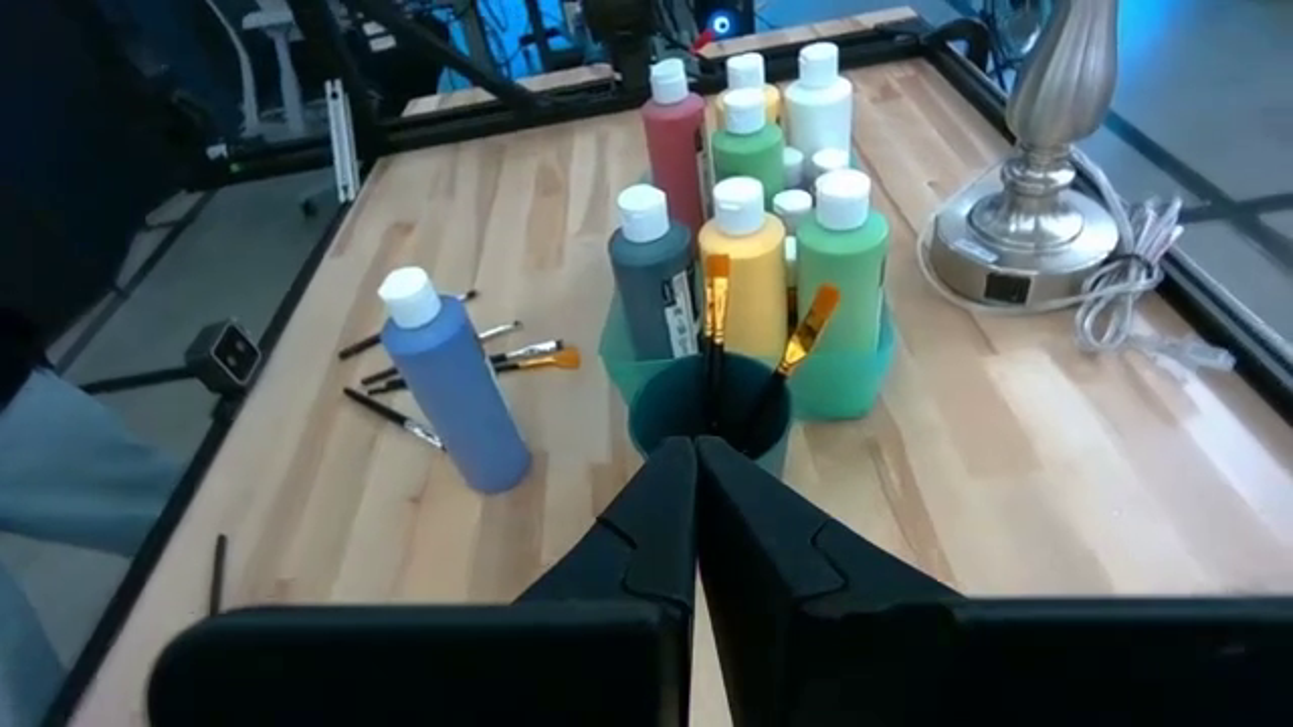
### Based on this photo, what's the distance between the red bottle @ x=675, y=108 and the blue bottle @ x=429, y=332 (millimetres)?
271 mm

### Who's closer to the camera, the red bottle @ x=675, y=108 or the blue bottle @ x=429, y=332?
The blue bottle

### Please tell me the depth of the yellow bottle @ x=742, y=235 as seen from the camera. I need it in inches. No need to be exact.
14 in

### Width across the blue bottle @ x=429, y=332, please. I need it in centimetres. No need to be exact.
4 cm

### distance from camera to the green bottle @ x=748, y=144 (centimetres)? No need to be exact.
46 cm

